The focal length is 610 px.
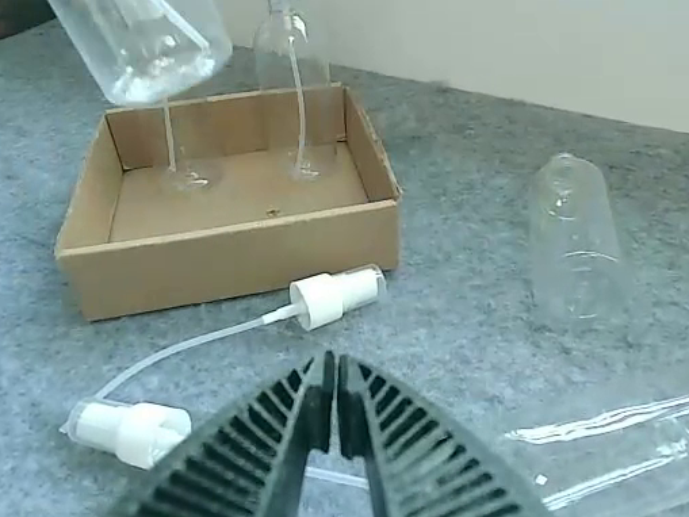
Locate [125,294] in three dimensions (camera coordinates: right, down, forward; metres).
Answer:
(-0.100, 0.016, 0.286)

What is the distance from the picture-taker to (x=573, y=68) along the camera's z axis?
0.41 meters

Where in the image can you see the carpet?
(335, 409)

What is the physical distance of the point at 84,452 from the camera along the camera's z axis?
23.8 centimetres

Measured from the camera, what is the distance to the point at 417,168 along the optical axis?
38.2 cm

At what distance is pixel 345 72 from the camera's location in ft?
1.68

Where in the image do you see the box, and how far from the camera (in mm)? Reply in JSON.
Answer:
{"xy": [233, 242], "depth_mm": 275}

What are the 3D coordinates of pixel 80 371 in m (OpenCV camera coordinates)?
(-0.113, 0.048, 0.270)

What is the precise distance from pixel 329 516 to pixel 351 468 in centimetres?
1.8

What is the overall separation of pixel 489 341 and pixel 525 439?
5.0 cm

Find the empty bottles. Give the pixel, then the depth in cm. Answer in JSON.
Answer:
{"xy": [573, 245], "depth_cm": 30.4}

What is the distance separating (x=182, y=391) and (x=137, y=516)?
18.0 cm

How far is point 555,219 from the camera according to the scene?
0.32 m

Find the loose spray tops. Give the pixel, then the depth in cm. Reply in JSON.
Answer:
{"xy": [131, 428], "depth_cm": 22.2}

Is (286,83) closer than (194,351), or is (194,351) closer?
(194,351)

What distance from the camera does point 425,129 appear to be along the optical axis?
42.3cm

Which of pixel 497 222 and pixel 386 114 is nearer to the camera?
pixel 497 222

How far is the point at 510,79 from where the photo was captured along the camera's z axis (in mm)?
443

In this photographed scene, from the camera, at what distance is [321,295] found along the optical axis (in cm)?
26.7

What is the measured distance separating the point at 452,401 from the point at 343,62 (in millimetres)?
361

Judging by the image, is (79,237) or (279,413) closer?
(279,413)
